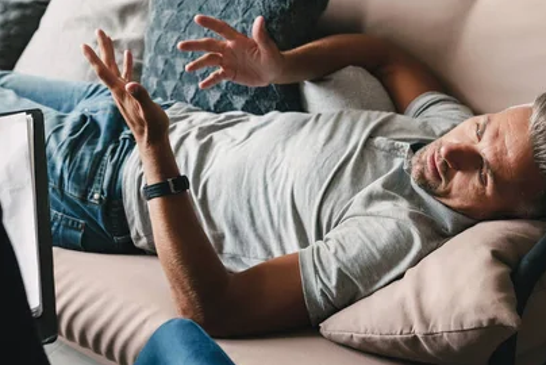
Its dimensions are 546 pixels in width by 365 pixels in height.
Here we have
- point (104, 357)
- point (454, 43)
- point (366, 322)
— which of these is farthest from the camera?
point (454, 43)

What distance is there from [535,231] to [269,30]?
0.74m

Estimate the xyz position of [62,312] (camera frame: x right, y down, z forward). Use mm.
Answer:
(-386, 239, 1406)

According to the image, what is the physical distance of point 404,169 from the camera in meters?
1.42

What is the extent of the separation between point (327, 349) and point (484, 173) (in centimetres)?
40

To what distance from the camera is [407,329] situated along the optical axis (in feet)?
3.71

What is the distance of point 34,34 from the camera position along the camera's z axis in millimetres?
2080

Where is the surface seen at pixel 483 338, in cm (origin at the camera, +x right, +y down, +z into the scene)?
(29, 21, 107)

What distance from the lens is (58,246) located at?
5.24 ft

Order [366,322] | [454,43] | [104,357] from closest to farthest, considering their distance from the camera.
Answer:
[366,322] → [104,357] → [454,43]

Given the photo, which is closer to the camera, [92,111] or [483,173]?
[483,173]

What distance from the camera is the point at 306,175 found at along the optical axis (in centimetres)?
144

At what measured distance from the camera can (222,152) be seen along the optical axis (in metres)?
1.56

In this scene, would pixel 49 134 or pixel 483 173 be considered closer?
pixel 483 173

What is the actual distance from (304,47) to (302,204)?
409mm

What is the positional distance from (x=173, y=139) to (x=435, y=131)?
21.3 inches

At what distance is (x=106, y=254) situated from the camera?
1.58 metres

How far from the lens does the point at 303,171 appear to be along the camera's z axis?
144 cm

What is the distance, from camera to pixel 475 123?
1372 mm

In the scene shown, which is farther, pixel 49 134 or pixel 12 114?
pixel 49 134

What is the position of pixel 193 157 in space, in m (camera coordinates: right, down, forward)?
(-0.16, -0.05, 1.56)

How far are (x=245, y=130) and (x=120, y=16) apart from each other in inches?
23.0

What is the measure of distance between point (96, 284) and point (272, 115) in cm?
50
